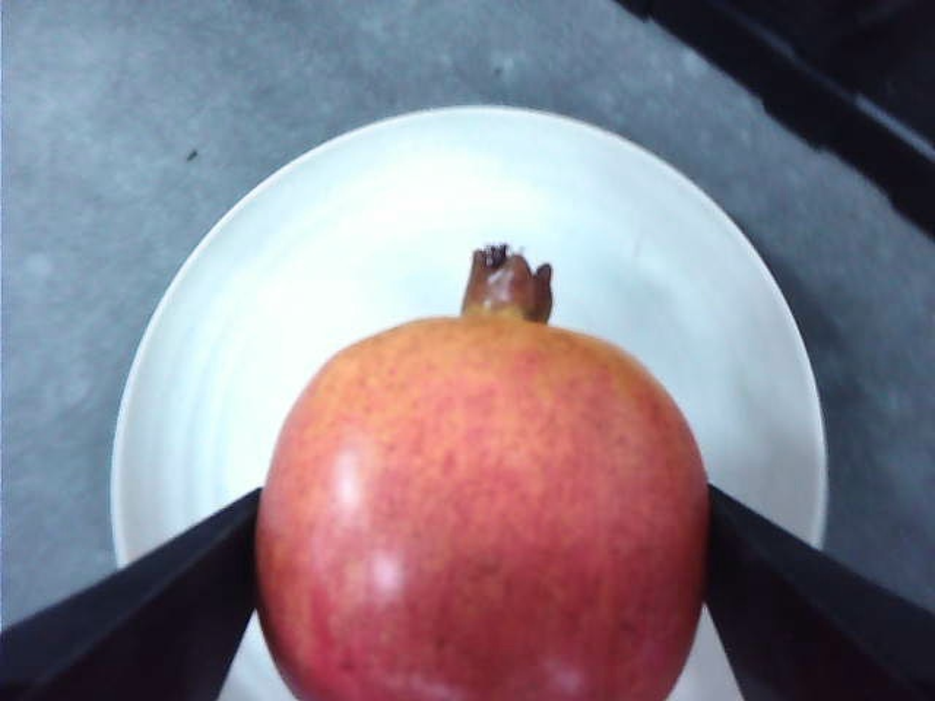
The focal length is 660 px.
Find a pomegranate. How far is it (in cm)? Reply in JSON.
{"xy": [482, 526], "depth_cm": 8.4}
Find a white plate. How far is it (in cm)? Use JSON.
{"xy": [348, 247], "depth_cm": 21.2}
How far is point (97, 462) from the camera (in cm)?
22.3
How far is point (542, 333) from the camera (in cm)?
10.5
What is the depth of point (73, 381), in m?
0.232
